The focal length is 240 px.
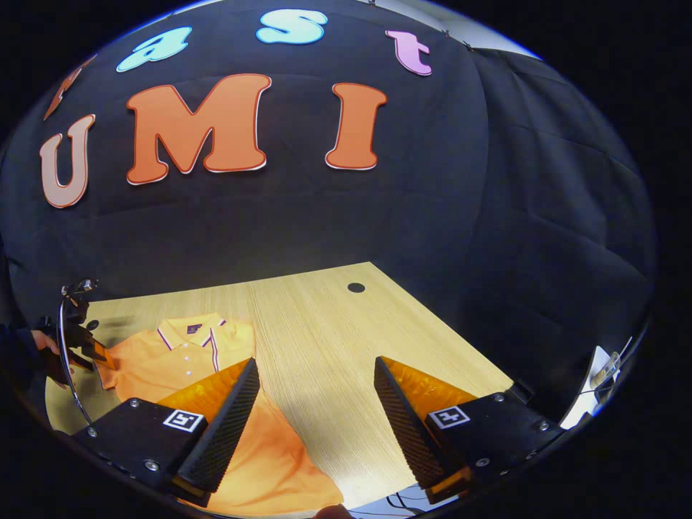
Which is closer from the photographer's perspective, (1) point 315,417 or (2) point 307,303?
(1) point 315,417

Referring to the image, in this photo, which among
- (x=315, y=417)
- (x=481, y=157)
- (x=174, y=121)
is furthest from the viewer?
(x=481, y=157)

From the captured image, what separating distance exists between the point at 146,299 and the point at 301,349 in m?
0.52

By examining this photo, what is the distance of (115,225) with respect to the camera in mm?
376

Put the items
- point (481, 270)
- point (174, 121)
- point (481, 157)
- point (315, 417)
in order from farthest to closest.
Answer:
point (481, 270)
point (481, 157)
point (174, 121)
point (315, 417)

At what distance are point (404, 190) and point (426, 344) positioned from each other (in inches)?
20.31

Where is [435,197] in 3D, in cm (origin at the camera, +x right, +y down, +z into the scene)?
(29.2, -22.5, 68.2)

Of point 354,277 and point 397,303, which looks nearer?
point 397,303

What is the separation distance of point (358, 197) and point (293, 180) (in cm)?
20.2

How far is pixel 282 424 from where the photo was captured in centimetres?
25.8

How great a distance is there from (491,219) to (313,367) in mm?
652

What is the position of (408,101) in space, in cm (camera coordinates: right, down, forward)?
(20.8, -52.3, 51.2)

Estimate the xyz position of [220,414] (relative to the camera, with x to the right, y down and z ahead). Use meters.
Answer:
(-0.051, 0.076, 0.067)

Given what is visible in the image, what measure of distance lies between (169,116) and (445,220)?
0.83 meters

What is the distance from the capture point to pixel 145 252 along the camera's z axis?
18.03 inches

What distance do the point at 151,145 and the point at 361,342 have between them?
71.6 cm

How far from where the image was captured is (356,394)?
0.34 meters

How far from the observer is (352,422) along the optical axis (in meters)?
0.28

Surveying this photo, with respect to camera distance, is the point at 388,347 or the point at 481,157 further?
the point at 481,157

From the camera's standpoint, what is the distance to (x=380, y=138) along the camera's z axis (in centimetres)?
56.0

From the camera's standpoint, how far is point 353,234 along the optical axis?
72.4cm

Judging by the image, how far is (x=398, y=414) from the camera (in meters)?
0.09

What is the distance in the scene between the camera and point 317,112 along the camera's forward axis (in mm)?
460
